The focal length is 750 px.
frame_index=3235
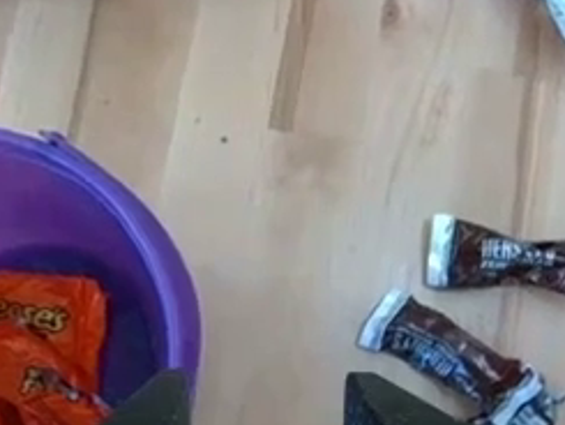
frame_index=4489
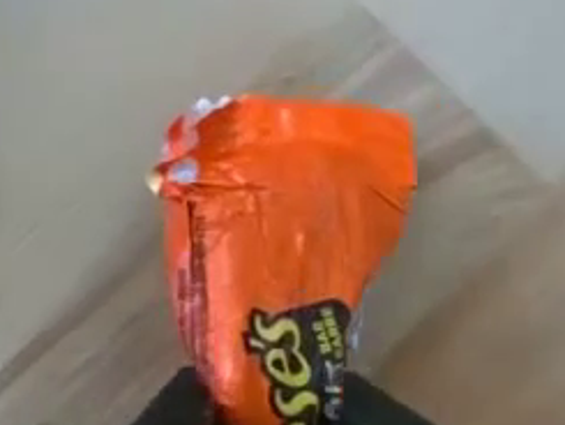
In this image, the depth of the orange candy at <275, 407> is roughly 90 mm.
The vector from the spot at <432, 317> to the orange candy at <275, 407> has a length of 39 mm.
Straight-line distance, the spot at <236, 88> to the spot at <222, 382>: 45 mm.
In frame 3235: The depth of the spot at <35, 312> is 310 mm.
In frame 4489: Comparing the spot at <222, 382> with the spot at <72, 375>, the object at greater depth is the spot at <72, 375>.
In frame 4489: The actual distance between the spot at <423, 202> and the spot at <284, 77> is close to 28 mm.
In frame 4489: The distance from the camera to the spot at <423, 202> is 117 mm.
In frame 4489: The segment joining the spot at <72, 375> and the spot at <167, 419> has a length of 38 mm.
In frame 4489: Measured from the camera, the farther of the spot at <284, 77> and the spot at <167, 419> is the spot at <284, 77>.
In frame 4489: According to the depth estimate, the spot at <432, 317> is 119 mm from the camera.
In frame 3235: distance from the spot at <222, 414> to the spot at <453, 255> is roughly 124 mm
